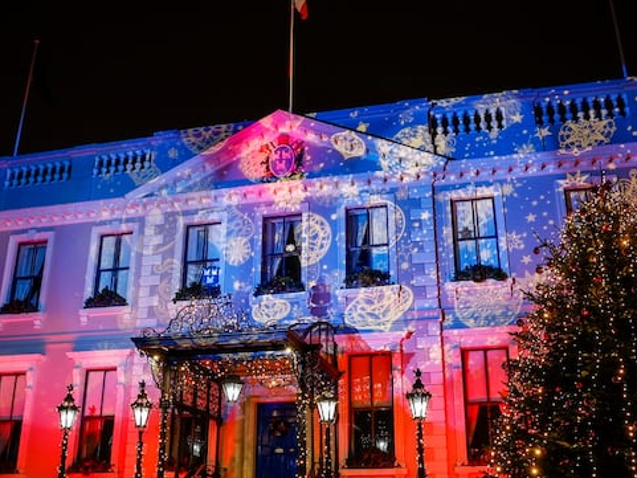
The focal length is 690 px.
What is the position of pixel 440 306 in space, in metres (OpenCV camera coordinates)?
(3.03, 1.68, 17.10)

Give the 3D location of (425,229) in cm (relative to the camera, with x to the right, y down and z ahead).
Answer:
(277, -24, 1782)

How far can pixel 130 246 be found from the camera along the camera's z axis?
19.8 meters

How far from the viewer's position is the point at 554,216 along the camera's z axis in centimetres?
1733

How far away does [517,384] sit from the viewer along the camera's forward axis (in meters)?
12.8

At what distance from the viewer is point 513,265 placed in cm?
1719

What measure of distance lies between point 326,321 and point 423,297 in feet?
8.17

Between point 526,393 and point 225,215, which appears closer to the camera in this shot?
point 526,393

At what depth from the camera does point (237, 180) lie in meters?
19.5

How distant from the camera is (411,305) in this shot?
56.5 ft

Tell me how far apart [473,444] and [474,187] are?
258 inches

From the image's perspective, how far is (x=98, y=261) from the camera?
1986cm

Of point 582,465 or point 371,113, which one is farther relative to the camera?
point 371,113

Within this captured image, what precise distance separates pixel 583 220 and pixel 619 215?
0.64 m

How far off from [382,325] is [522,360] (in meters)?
5.12

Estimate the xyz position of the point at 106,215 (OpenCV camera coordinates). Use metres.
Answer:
(-6.08, -0.68, 20.08)

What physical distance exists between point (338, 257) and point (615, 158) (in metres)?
7.47

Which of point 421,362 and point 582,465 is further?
point 421,362

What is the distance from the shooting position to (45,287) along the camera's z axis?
64.8 ft

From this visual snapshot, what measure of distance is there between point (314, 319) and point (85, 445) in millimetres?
6807

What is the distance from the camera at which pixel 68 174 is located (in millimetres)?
21106
